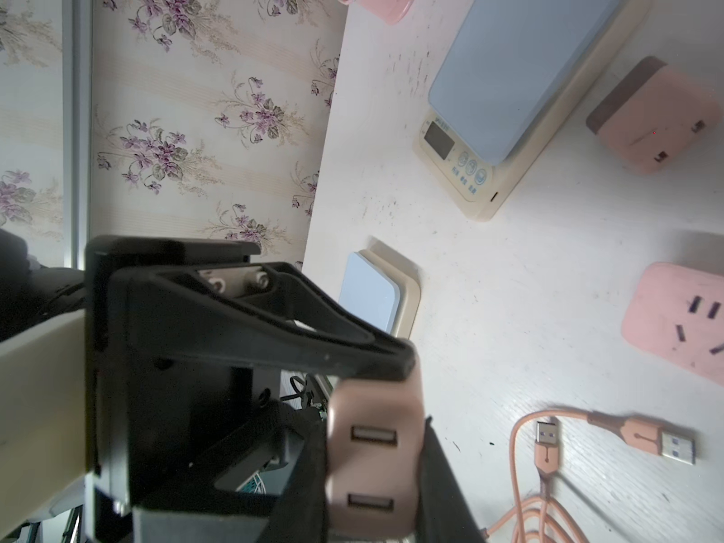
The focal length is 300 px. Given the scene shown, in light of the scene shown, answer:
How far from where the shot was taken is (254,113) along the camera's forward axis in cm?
61.3

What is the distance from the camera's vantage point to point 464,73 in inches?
10.54

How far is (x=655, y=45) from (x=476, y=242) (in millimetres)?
164

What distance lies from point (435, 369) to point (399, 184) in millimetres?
217

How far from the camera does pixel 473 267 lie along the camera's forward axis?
0.286 meters

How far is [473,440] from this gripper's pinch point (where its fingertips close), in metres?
0.223

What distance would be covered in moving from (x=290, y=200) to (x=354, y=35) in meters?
0.323

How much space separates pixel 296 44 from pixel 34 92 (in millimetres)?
422

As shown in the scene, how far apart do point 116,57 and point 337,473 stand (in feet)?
2.230

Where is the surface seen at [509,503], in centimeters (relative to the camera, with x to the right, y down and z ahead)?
(11.9, 17.4, 24.1)

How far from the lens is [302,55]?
0.617 metres

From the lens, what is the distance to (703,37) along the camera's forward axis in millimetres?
162

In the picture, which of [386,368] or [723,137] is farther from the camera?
[723,137]

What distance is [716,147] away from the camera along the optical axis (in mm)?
155

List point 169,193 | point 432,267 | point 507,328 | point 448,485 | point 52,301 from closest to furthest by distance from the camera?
1. point 448,485
2. point 52,301
3. point 507,328
4. point 432,267
5. point 169,193

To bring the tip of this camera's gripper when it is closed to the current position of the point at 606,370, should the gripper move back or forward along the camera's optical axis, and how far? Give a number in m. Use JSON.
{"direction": "forward", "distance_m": 0.096}

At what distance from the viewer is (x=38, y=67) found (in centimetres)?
46.7

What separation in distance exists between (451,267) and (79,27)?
61.0 centimetres

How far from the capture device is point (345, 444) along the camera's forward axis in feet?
0.264

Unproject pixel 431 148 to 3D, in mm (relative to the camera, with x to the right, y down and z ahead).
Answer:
(74, -121, 318)

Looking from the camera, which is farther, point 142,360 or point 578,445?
point 578,445

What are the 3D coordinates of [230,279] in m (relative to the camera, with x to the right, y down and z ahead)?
(-0.047, 0.003, 0.111)

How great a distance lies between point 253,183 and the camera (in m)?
0.652

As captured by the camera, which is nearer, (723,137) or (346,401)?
(346,401)

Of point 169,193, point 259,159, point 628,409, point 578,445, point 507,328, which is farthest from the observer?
point 259,159

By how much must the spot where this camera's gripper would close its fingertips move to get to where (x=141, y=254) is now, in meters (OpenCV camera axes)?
(-0.076, -0.055, 0.007)

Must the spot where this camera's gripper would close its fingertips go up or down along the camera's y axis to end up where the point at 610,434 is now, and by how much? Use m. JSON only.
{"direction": "down", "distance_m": 0.046}
